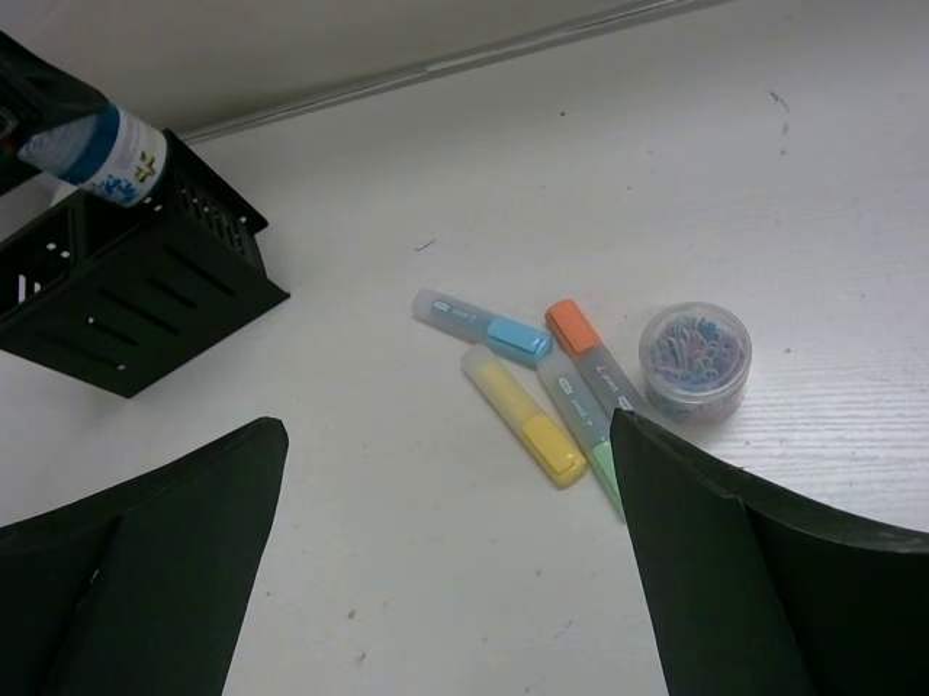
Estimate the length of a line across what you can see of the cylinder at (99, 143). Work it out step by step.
Actual size ≈ 5.8 cm
Edge pixels: (80, 187), (116, 106)
Apparent size = sqrt((116 - 80)^2 + (187 - 106)^2) = 89 px
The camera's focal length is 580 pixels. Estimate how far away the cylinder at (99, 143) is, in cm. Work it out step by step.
Depth = focal length * actual size / apparent size = 580 * 5.8 / 89 = 37.8 cm
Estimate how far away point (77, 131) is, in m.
0.35
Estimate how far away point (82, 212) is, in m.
0.45
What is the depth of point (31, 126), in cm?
31.3
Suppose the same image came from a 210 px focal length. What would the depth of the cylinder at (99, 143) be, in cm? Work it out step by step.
Depth = focal length * actual size / apparent size = 210 * 5.8 / 89 = 13.7 cm
